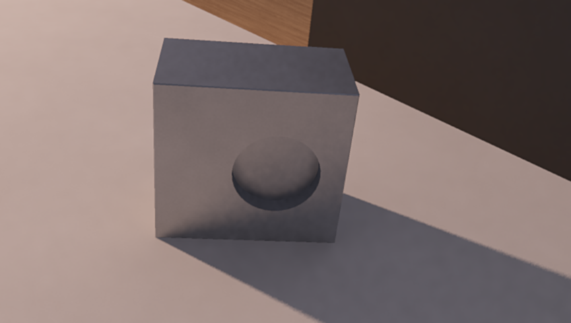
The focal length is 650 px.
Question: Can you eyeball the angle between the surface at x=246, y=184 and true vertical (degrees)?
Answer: 0

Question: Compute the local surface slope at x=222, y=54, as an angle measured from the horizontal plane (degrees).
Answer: 0

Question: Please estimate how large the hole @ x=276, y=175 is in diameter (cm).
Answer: 3.9

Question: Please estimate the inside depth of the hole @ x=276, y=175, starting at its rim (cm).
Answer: 0.8

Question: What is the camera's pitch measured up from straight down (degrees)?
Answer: 58

